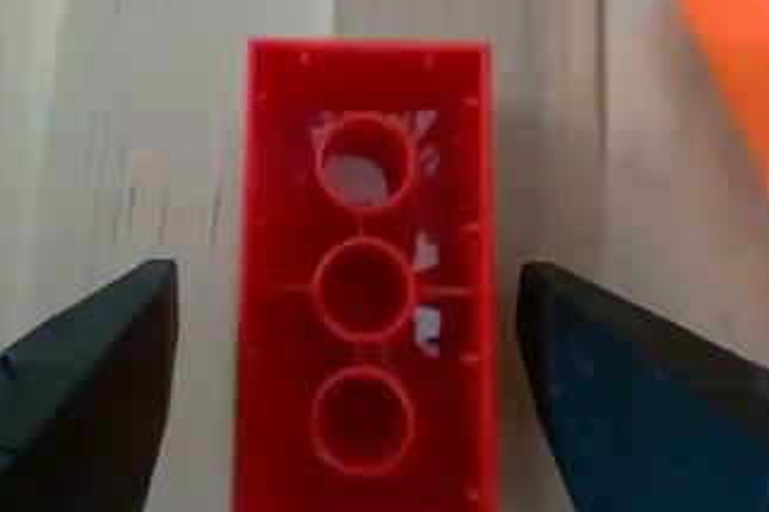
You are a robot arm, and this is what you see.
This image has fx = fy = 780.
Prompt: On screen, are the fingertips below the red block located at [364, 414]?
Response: no

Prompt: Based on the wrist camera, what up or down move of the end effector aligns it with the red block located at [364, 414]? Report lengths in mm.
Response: down 9 millimeters

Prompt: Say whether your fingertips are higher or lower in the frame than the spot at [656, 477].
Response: higher

